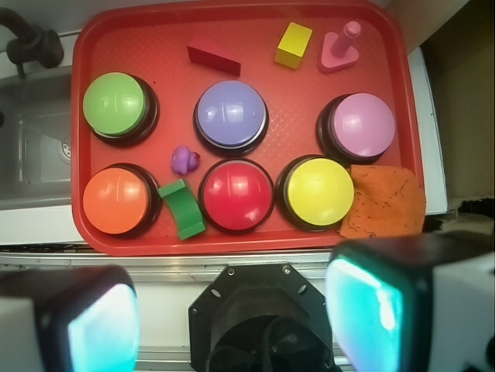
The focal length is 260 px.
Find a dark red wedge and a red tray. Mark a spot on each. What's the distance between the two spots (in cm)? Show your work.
Dark red wedge: at (213, 57), depth ≈ 28.6 cm
Red tray: at (249, 16), depth ≈ 31.0 cm
Difference in the image plane ≈ 7.9 cm
Depth difference = 31.0 − 28.6 = 2.4 cm
Total distance = √(difference in the image plane² + depth difference²) = √(7.9² + 2.4²) = 8.3 cm
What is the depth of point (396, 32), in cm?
30.0
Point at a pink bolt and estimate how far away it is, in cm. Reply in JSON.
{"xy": [339, 48], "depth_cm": 28.2}
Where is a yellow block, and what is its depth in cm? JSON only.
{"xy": [294, 45], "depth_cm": 28.7}
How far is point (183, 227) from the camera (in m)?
0.28
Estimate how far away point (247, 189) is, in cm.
26.8
